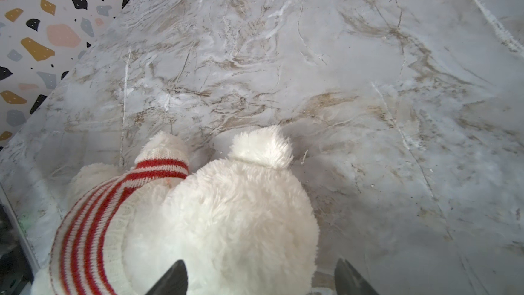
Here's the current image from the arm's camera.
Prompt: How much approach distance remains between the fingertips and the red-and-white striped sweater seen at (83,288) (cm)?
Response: 3 cm.

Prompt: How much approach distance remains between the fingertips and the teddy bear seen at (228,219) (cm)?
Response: 4 cm.

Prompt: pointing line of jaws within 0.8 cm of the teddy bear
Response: no

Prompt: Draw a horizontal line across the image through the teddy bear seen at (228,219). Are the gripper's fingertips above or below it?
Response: In the image, the gripper's fingertips are below the teddy bear seen at (228,219).

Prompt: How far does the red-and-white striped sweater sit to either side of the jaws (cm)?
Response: About 13 cm left, I think.

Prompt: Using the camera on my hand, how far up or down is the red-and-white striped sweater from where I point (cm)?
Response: Target offset 7 cm down.

